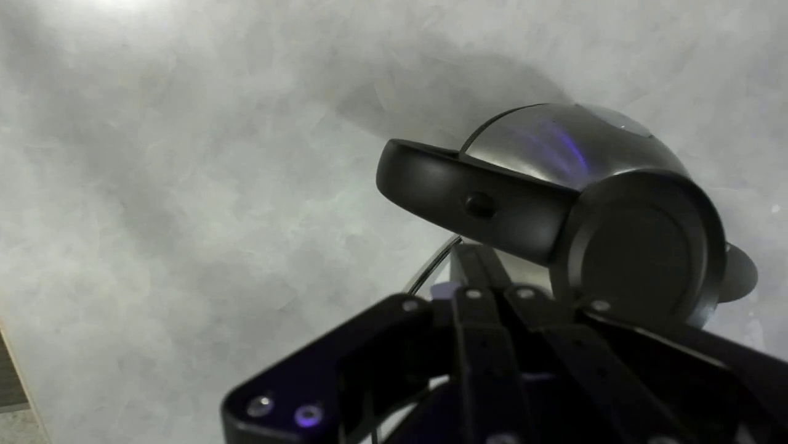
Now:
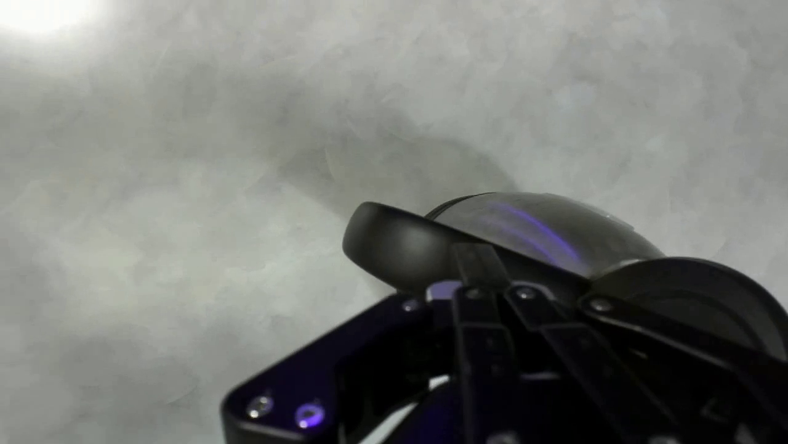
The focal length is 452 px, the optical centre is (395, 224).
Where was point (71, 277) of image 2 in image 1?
[190, 217]
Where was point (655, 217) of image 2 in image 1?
[728, 107]
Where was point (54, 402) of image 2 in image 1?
[197, 311]
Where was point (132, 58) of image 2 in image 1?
[201, 26]
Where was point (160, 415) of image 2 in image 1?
[273, 319]
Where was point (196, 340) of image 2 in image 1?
[290, 260]
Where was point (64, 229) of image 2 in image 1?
[179, 179]
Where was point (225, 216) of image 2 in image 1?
[297, 156]
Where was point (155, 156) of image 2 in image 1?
[234, 110]
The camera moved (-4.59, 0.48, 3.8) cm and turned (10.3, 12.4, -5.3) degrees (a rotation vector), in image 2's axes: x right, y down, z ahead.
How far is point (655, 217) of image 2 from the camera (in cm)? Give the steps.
In image 1: (728, 107)
Lens distortion: small
Corrected for the turn = (728, 107) rotated by (-10.3, -12.4, 5.3) degrees = (595, 222)
Disparity in x = 595 - 655 = -60 px
Pixels from centre = 595 - 395 = 200 px
Depth = (focal length × move right - pixels from centre × move ahead) / disparity = (452 × (-4.59) - 200 × 3.8) / (-60) = (-2074.68 - 760) / (-60) = -2834.68 / (-60) = 47.2 cm
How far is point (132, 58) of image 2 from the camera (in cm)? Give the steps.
In image 1: (201, 26)
Lens distortion: small
Corrected for the turn = (201, 26) rotated by (-10.3, -12.4, 5.3) degrees = (107, 78)
Disparity in x = 107 - 132 = -25 px
Pixels from centre = 107 - 395 = -288 px
Depth = (focal length × move right - pixels from centre × move ahead) / disparity = (452 × (-4.59) - (-288) × 3.8) / (-25) = (-2074.68 - (-1094.4)) / (-25) = -980.28 / (-25) = 39.2 cm
